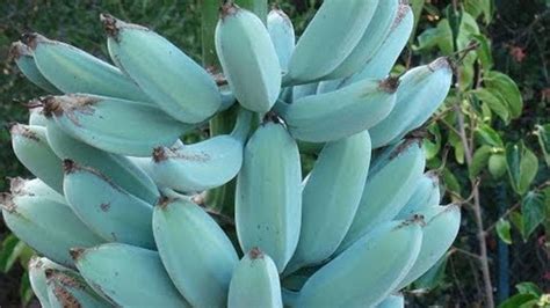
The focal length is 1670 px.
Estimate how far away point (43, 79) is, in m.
1.285
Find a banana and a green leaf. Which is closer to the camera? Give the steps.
Banana: pixel (269, 193), depth ≈ 124.0 cm
Green leaf: pixel (521, 167), depth ≈ 229.0 cm
Compare the depths: 124.0 < 229.0
Closer to the camera: banana
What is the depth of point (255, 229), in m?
1.242
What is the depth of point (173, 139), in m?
1.249
